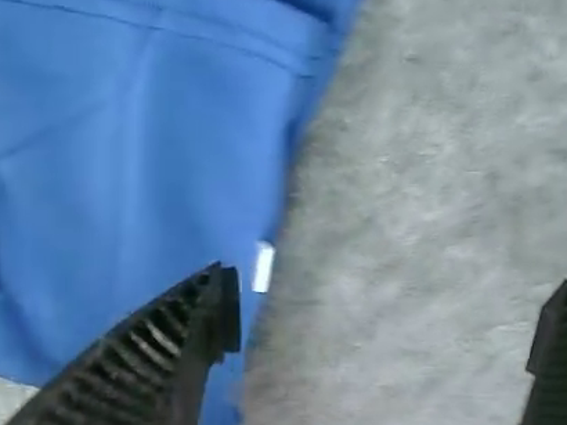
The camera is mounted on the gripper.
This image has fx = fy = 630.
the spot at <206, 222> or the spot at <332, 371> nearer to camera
spot at <206, 222>
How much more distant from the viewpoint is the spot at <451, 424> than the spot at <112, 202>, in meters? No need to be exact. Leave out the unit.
0.05
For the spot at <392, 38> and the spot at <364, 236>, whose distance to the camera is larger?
spot at <364, 236>
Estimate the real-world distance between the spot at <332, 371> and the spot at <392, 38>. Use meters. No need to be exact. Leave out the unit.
0.14
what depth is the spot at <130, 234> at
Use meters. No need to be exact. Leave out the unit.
0.22
